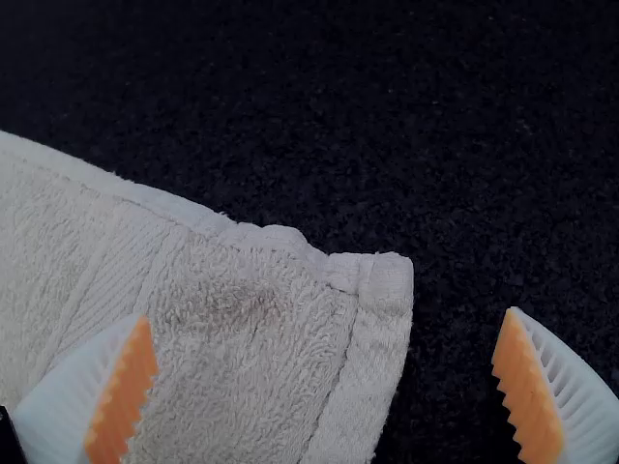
3D distance between the slightly rumpled hem at x=266, y=237 and the point at x=225, y=339	27 mm
closer to viewer the point at x=78, y=147 vs the slightly rumpled hem at x=266, y=237	the slightly rumpled hem at x=266, y=237
the point at x=275, y=76 depth value	162 mm
the point at x=225, y=339 camera range	120 mm
